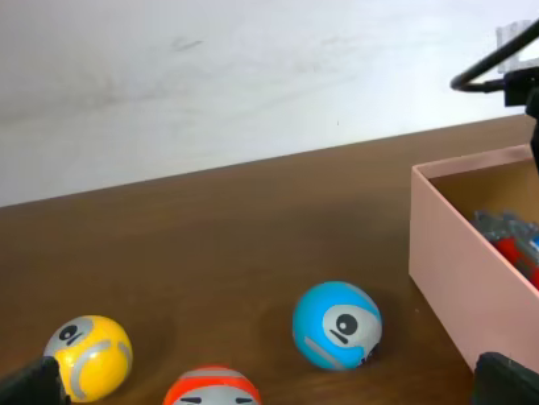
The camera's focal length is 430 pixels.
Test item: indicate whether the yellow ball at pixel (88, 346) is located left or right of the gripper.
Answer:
Left.
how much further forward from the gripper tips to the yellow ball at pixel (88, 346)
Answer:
~143 millimeters.
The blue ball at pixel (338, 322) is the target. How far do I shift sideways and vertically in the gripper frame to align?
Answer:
Right: 40 millimeters and down: 97 millimeters.
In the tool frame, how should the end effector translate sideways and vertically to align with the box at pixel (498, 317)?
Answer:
Right: 122 millimeters and down: 72 millimeters.
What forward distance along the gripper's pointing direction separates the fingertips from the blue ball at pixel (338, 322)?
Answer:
~140 millimeters.
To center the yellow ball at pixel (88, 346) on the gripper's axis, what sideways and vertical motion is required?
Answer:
Left: 119 millimeters and down: 119 millimeters.
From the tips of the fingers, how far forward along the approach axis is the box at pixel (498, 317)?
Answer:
~114 millimeters.
